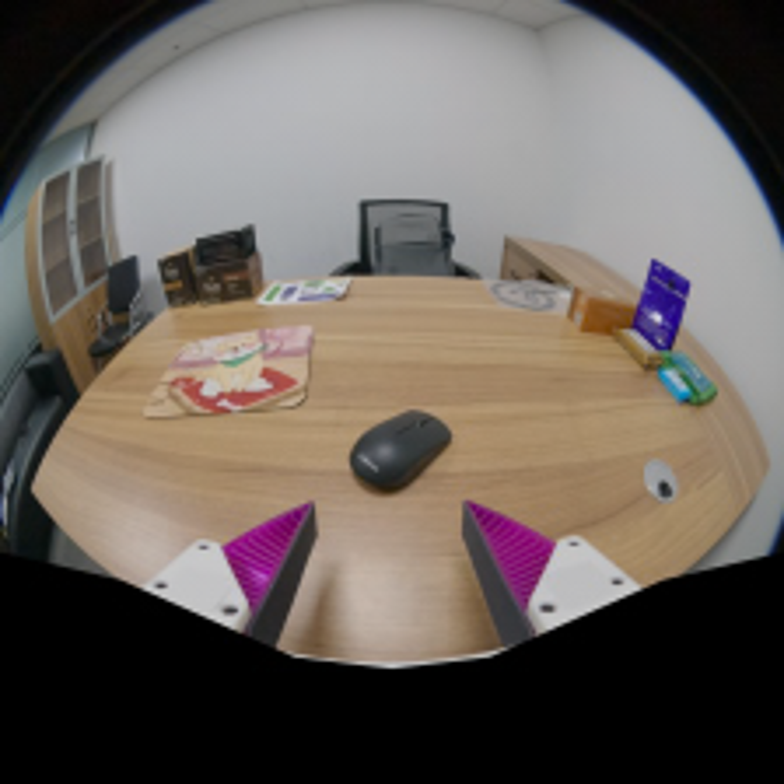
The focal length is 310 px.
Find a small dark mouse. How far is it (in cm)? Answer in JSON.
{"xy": [397, 449], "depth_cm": 27.0}
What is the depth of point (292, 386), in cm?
38.0
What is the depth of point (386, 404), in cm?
36.0
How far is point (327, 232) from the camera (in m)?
1.619
